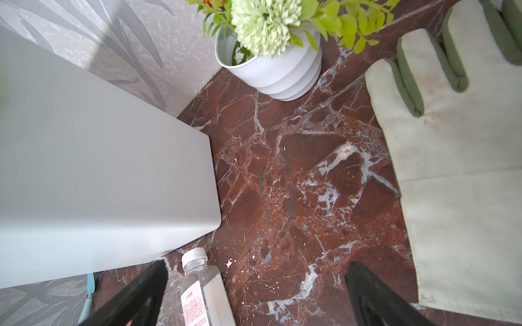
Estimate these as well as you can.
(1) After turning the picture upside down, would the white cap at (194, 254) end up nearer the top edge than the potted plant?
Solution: yes
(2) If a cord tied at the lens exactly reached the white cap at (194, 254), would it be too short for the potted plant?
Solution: no
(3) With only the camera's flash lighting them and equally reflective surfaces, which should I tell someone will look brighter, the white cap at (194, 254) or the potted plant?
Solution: the potted plant
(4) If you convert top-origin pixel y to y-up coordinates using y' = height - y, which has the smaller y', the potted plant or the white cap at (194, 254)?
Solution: the white cap
